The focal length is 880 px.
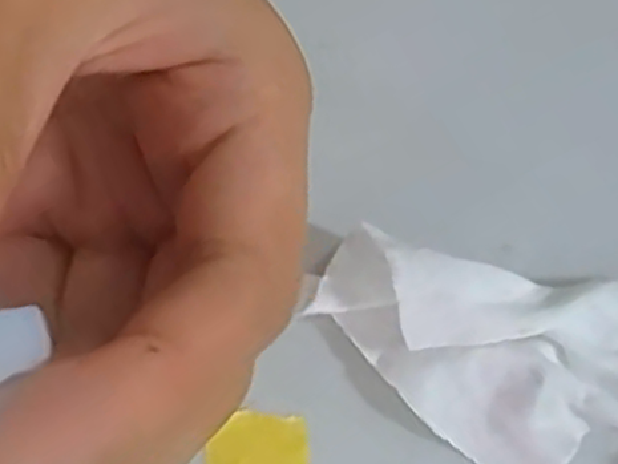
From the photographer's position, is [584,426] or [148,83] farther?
[584,426]

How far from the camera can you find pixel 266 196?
0.12 m

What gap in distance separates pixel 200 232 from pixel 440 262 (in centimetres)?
5.9

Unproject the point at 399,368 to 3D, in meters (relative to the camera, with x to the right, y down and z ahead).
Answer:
(0.017, 0.026, 0.167)

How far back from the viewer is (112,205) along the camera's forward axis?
0.457 feet

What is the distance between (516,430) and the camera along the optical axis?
0.542 ft

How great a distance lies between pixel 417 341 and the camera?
164 mm

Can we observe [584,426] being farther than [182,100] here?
Yes

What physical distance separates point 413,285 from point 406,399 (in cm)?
2.3

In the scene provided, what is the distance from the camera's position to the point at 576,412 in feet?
0.55

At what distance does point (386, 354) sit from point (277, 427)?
0.03m

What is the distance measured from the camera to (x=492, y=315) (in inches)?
6.39

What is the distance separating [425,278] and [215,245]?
0.06m

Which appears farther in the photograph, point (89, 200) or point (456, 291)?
point (456, 291)

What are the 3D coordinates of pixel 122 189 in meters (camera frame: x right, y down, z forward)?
(-0.029, -0.007, 0.139)

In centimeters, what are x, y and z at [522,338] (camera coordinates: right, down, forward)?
(4.0, 2.0, 16.4)

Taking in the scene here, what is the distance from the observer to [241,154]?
12.0cm

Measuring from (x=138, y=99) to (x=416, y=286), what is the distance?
0.06 metres

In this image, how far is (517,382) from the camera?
165 millimetres

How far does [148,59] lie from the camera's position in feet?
0.42
